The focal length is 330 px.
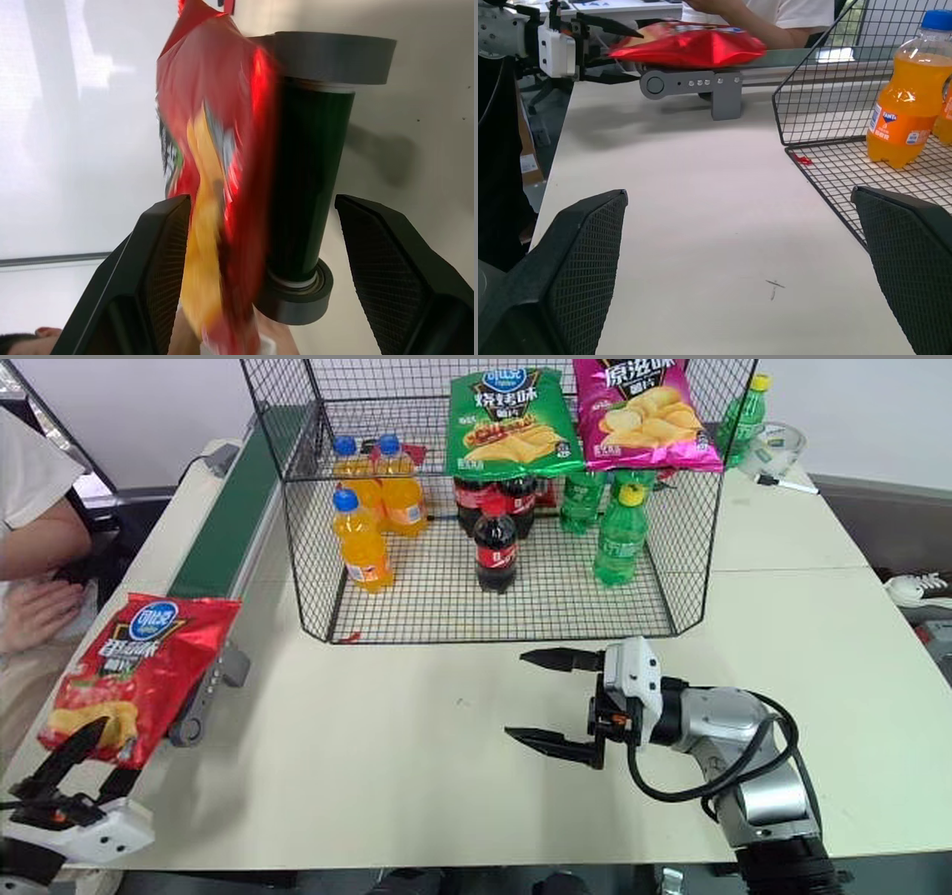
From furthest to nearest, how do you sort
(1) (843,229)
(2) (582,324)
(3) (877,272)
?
(1) (843,229) > (3) (877,272) > (2) (582,324)

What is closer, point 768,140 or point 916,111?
point 916,111

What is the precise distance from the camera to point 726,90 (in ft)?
1.556

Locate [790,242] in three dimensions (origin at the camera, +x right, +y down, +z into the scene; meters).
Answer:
(0.066, 0.057, 0.287)

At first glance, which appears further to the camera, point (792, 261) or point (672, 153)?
point (672, 153)

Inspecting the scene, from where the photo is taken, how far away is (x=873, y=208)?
9.1cm

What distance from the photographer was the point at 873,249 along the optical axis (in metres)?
0.092

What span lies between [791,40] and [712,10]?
231 mm

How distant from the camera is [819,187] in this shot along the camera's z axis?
1.171 ft

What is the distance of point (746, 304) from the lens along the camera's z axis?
9.19 inches

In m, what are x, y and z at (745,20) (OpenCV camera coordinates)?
(0.067, -0.350, 0.732)

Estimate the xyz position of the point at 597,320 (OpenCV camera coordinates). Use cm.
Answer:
(-2.7, 3.3, 7.5)

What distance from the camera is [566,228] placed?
0.070 meters

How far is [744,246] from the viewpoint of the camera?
11.13 inches

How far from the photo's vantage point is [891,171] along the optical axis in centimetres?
38.9

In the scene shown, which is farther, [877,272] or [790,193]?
[790,193]

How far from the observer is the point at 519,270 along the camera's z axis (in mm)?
60

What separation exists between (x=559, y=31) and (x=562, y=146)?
14.2 cm

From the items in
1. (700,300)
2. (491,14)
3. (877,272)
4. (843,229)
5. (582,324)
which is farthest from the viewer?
(491,14)

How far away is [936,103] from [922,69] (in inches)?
1.69

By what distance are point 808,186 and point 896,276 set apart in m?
0.287

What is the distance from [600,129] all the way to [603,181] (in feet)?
0.447

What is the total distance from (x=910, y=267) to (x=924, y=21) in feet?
1.156
